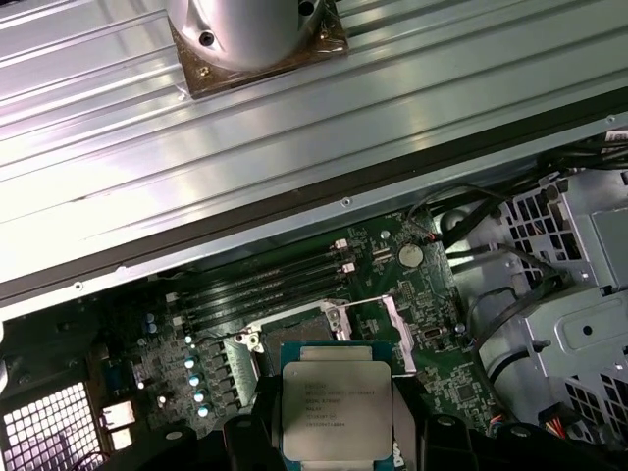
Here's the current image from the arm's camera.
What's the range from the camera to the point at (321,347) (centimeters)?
16 cm
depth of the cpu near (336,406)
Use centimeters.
15 cm
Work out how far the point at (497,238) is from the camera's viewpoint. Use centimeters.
35 cm
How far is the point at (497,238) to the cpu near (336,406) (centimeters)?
26 cm
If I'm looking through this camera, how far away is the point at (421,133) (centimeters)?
36 cm
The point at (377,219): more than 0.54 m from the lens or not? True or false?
false
